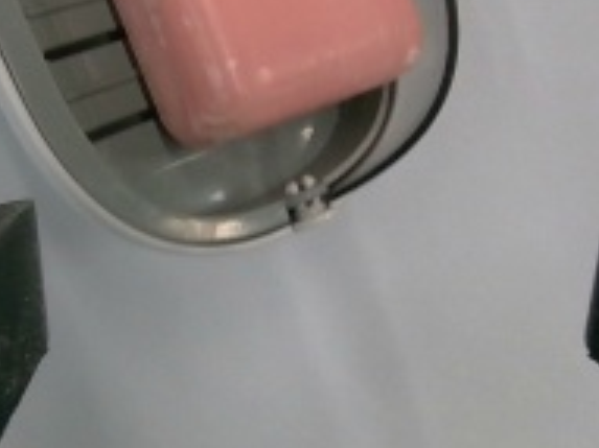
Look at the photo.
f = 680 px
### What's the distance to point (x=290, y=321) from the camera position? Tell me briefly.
0.181 m, roughly.

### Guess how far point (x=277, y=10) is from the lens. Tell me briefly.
0.118 m from the camera.

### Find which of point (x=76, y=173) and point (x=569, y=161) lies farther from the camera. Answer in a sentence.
Point (x=569, y=161) is more distant.

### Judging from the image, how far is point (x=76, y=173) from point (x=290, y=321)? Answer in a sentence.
I'd say 0.082 m.

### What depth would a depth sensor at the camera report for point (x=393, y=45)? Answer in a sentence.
It's about 0.126 m away.

